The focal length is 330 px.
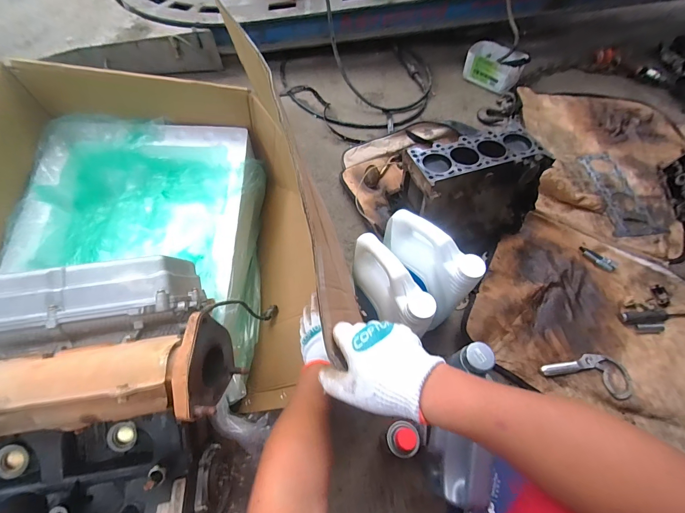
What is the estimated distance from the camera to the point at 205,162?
844 mm

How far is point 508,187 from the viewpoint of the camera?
2.755 ft

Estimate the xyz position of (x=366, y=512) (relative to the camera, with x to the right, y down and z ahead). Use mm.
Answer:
(48, 516, 659)

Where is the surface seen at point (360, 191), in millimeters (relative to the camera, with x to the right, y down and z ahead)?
(56, -205, 1025)

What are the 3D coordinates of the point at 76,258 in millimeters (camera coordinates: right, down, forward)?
(-635, 4, 781)

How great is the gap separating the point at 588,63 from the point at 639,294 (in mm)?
1163

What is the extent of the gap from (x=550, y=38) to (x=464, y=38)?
39.9 cm

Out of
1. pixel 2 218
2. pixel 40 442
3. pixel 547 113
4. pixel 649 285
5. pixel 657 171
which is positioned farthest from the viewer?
pixel 547 113

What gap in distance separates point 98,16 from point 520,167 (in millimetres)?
1638

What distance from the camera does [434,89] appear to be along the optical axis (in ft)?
4.420

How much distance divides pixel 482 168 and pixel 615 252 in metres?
0.517

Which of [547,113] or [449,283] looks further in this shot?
[547,113]

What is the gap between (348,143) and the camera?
3.789 feet

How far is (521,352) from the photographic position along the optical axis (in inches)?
30.75

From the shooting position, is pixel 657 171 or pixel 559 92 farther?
pixel 559 92

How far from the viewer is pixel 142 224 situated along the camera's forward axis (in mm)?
799

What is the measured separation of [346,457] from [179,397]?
46.9 cm

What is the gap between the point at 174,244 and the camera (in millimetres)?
827

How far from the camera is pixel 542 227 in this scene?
97.2 centimetres

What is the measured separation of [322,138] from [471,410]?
3.400 ft

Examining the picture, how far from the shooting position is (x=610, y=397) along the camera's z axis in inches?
28.73

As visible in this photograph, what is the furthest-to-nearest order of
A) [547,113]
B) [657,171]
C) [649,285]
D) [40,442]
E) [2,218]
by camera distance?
[547,113] > [657,171] > [649,285] > [2,218] > [40,442]

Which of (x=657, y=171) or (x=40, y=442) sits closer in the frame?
(x=40, y=442)
